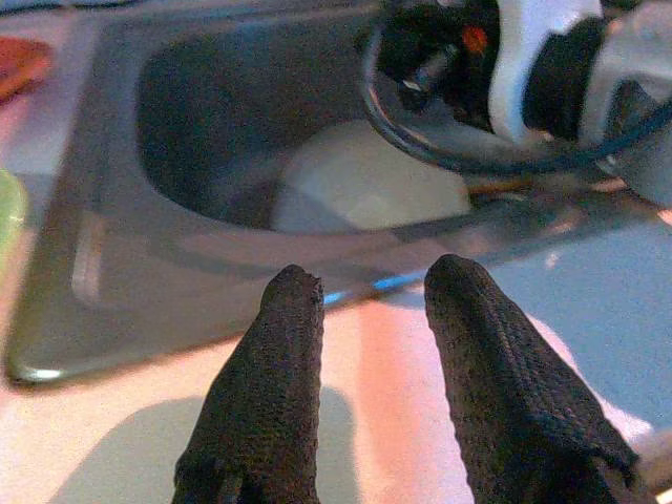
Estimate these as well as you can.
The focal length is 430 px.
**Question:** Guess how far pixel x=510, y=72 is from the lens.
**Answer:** about 16.4 cm

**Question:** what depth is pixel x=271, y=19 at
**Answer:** about 43.9 cm

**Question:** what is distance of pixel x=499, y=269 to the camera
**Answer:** about 16.2 cm

